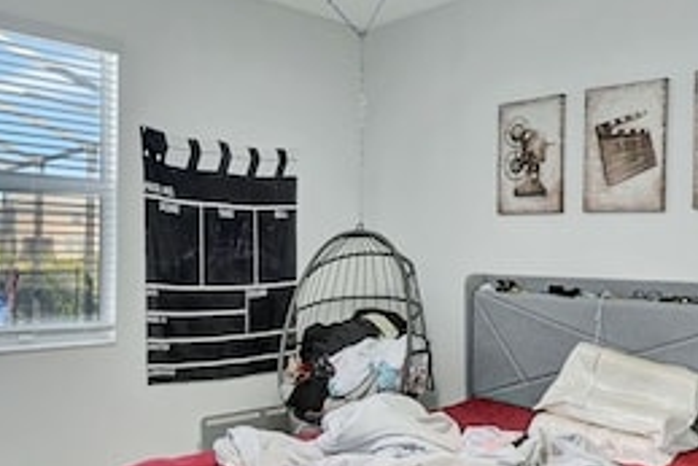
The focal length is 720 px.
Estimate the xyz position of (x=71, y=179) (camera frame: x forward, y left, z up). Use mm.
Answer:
(3447, 1311, 250)

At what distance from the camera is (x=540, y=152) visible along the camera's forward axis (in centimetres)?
359

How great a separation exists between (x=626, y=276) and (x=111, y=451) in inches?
102

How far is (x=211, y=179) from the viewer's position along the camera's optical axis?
389 cm

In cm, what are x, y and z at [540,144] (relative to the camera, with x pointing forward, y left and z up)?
(359, -96, 44)

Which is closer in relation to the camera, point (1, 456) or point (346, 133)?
point (1, 456)

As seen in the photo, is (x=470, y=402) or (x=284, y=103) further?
(x=284, y=103)

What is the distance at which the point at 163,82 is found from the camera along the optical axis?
373 centimetres

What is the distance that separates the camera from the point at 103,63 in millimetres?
3573

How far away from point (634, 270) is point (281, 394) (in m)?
1.94

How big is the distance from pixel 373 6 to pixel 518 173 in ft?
4.42

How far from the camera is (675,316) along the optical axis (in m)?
2.93

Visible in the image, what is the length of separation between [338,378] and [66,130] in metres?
1.77

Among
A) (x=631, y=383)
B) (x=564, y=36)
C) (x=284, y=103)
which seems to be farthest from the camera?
(x=284, y=103)

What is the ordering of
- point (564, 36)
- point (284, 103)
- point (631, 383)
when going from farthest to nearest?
point (284, 103) > point (564, 36) > point (631, 383)

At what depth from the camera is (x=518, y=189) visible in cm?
370

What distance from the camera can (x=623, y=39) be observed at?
327 centimetres

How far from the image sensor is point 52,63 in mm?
3408

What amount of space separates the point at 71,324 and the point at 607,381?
244 centimetres

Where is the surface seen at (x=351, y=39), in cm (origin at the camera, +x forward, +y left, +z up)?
(459, -2, 122)

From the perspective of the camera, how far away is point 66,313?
3.44 metres

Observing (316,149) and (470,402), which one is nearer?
(470,402)

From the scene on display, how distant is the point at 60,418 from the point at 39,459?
0.64 ft
